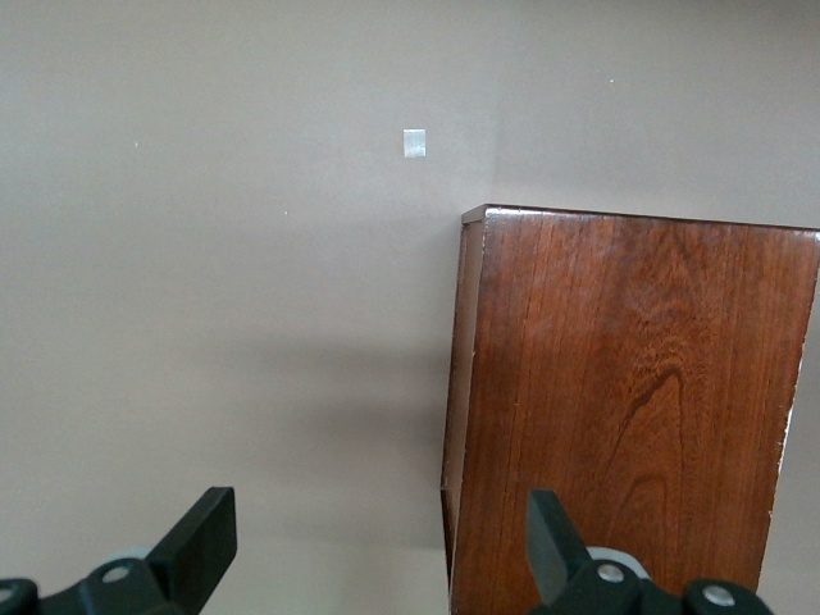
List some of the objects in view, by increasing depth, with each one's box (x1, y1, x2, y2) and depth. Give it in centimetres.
- brown wooden cabinet: [442, 205, 820, 615]; 38.5 cm
- small white tape square: [404, 129, 425, 158]; 55.9 cm

